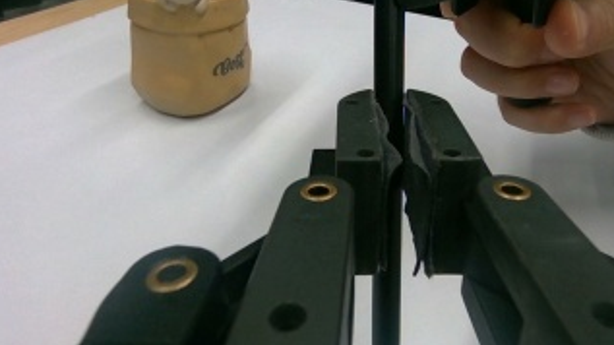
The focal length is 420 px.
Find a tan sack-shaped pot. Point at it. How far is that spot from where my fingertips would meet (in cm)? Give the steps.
Where the fingertips would meet: pixel (397, 151), depth ≈ 11.2 cm
Tan sack-shaped pot: pixel (190, 45), depth ≈ 26.5 cm
Ahead = object depth − fingertip depth = 26.5 − 11.2 = 15.3 cm
Right of the fingertips ≈ -11.7 cm
Down from the fingertips ≈ -6.4 cm
Straight-line distance = √(ahead² + right² + down²) = √(15.3² + (-11.7)² + (-6.4)²) = 20.3 cm
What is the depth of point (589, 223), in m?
0.241
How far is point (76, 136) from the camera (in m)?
0.265
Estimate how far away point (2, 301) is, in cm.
17.4
